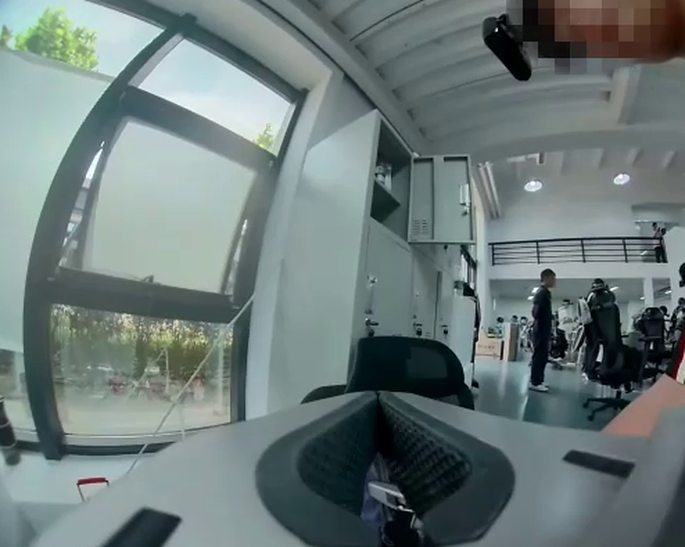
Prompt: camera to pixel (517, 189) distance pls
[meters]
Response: about 4.49 meters

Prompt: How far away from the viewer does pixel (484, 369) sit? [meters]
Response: about 2.93 meters

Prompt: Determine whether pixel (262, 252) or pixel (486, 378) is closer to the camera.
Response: pixel (262, 252)

